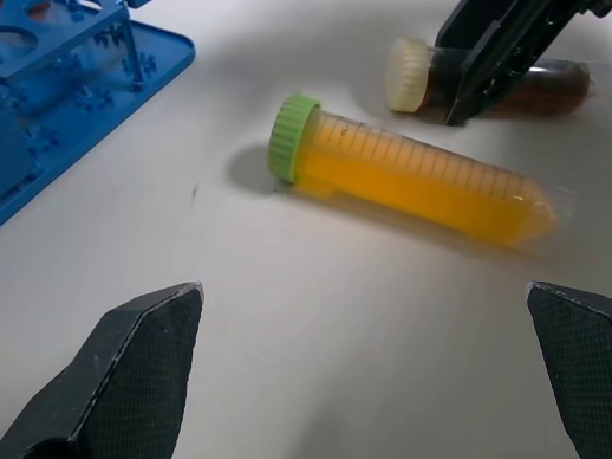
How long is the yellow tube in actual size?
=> I'd guess 0.114 metres.
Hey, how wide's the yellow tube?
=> My estimate is 0.027 metres.
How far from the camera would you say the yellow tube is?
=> It's roughly 0.181 metres from the lens.
